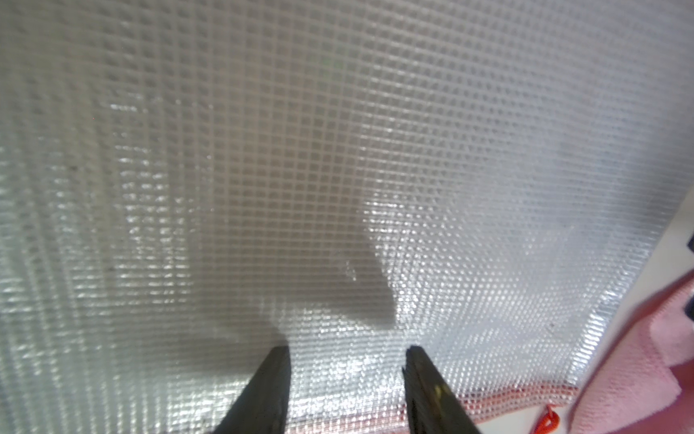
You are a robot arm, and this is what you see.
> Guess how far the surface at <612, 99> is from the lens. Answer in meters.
Approx. 0.095 meters
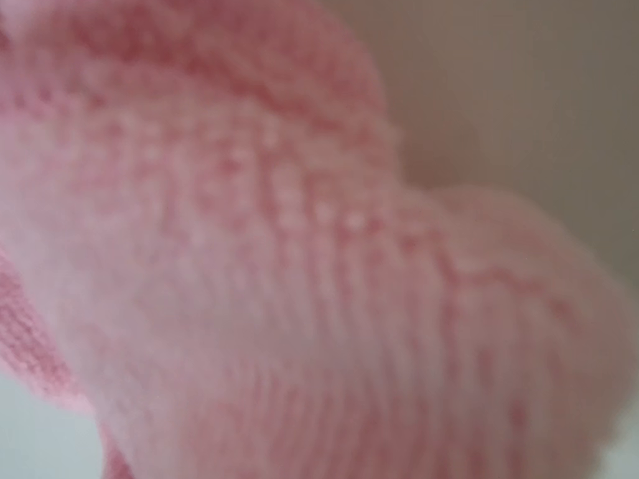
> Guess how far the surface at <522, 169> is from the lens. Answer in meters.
Approx. 0.090 meters
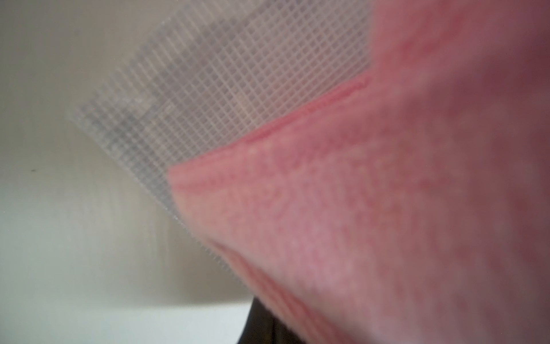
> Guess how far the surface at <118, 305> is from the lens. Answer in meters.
Approx. 0.101 meters
